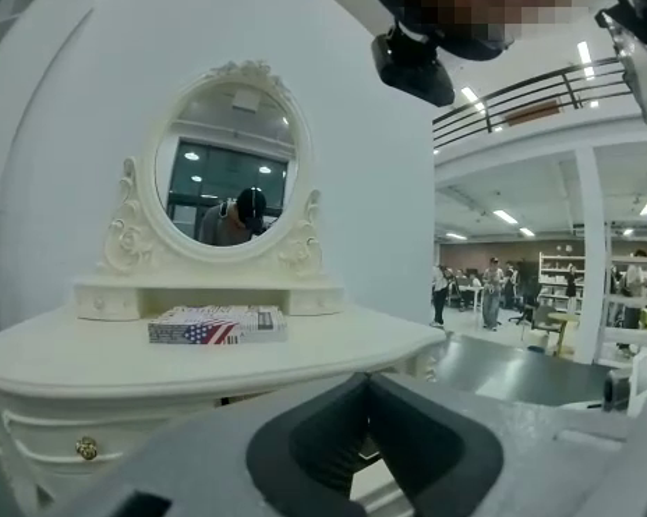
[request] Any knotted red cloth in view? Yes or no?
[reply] No
